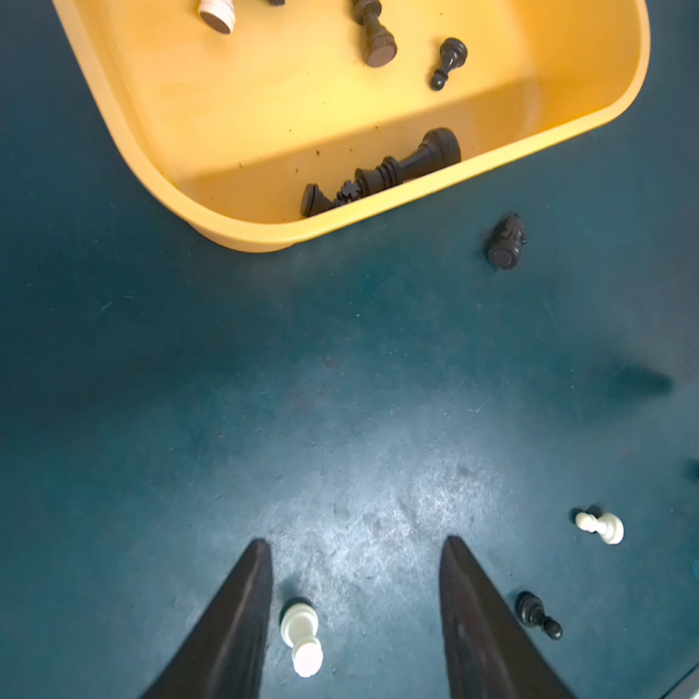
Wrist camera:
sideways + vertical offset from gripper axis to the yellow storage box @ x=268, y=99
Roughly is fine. 4cm left, 10cm up
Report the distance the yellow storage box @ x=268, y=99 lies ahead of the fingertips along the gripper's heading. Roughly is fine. 17cm
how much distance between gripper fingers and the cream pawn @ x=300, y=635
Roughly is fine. 11cm
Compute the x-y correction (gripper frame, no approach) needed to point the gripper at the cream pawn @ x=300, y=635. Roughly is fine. 2cm left, 10cm down
